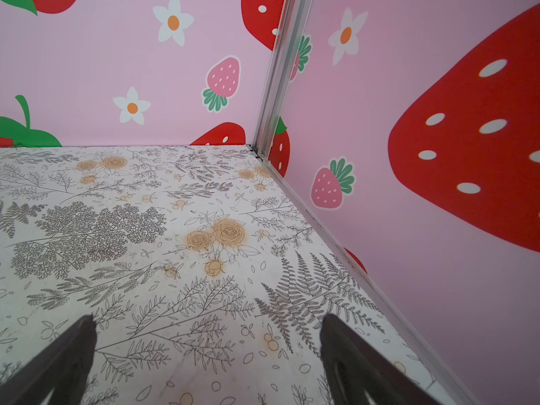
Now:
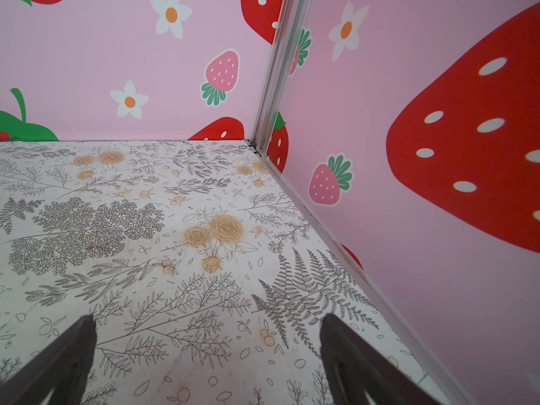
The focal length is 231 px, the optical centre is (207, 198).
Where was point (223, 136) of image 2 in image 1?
[225, 141]
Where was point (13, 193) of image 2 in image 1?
[16, 197]
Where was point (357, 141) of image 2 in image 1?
[358, 144]
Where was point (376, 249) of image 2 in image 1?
[380, 253]
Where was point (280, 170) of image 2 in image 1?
[281, 175]
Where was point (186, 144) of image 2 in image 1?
[188, 149]
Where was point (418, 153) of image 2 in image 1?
[421, 155]
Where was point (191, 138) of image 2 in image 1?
[192, 143]
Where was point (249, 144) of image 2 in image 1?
[250, 148]
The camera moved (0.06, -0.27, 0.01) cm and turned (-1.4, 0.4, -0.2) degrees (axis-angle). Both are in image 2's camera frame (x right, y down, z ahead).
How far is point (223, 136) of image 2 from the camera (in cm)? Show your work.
In image 1: (225, 141)
Lens distortion: small
Corrected for the turn = (225, 141) rotated by (1.4, -0.4, 0.2) degrees = (224, 135)
Disparity in x = 224 - 223 = 1 px, too small to triangulate
Depth by eye ~ 51.5 cm
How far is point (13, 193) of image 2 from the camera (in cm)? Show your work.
In image 1: (16, 197)
Lens distortion: small
Corrected for the turn = (16, 197) rotated by (1.4, -0.4, 0.2) degrees = (13, 191)
Disparity in y = 191 - 193 = -2 px, too small to triangulate
Depth by eye ~ 28.6 cm
